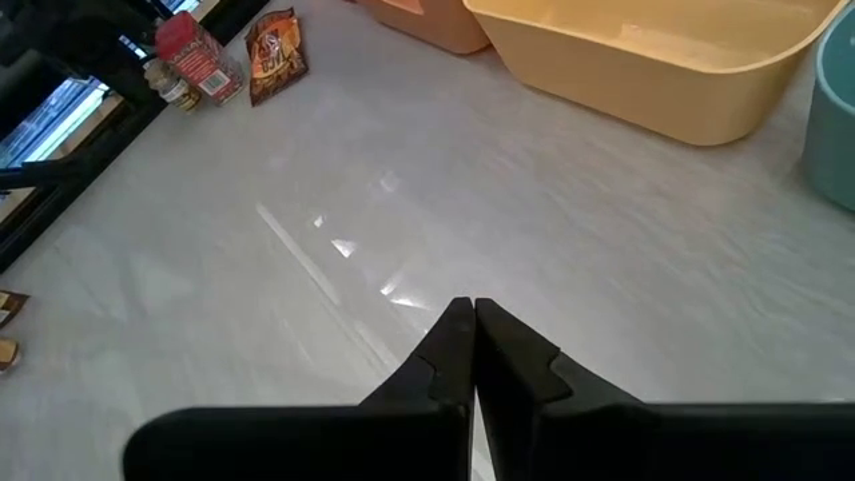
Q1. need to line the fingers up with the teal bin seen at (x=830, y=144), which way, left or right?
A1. right

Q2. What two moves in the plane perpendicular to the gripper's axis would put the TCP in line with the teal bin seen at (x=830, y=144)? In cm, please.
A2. 16.2 centimetres right; 2.9 centimetres up.

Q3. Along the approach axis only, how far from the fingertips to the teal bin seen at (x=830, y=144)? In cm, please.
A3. 9.5 centimetres.

